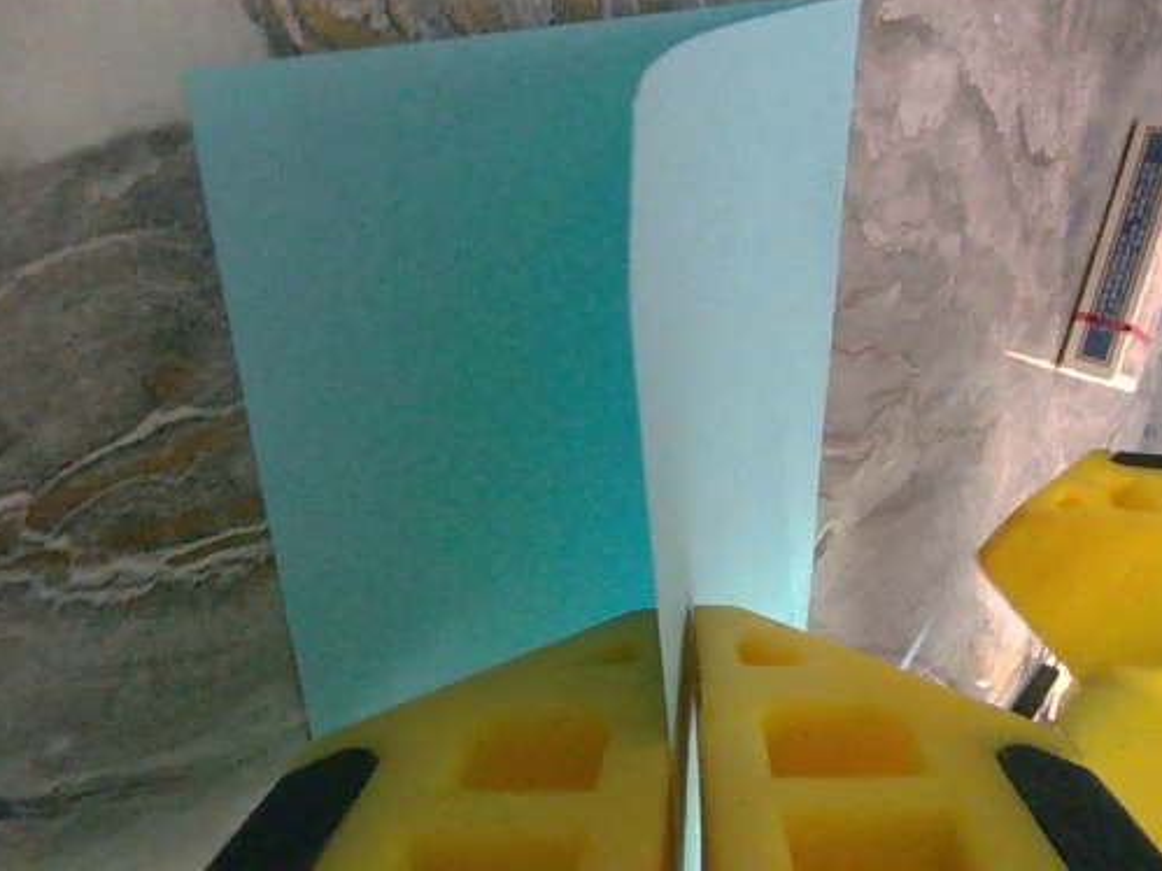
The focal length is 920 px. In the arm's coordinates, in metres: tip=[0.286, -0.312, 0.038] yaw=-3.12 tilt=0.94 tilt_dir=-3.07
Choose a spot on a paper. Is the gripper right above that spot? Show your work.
Paper: at (473, 357)
Where the gripper would land: (572, 596)
Gap right in the picture: about -0.008 m
Gap up in the picture: about 0.031 m
Picture right, in the arm's axes = (cos(yaw), sin(yaw)) = (cos(-3.12), sin(-3.12)) = (-1.000, -0.022)
Picture up, in the arm's axes = (-sin(yaw), cos(yaw)) = (0.022, -1.000)
Move = gap right * picture right + gap up * picture up = -0.008 * (-1.000, -0.022) + 0.031 * (0.022, -1.000) = (0.009, -0.031) m
New position = tip + move = (0.286, -0.312) + (0.009, -0.031) = (0.295, -0.343) m
Distance to move = sqrt(0.009^2 + (-0.031)^2) = 0.032 m
Lined up (within 0.02 m)? 0.032 >= 0.02, so no
